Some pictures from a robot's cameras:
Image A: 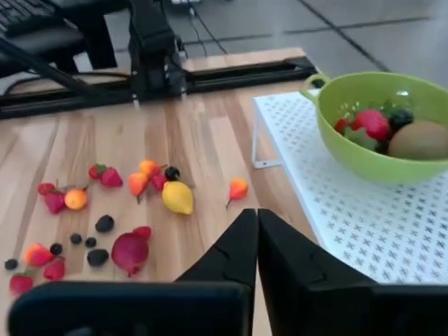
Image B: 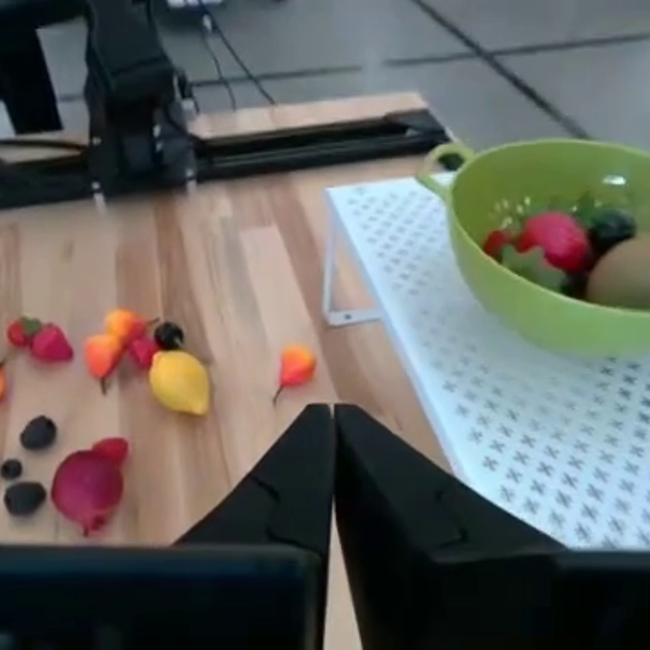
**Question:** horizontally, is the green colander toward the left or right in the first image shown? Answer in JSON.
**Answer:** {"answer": "right"}

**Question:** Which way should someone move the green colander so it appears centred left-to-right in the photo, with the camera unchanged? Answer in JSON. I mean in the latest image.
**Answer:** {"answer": "left"}

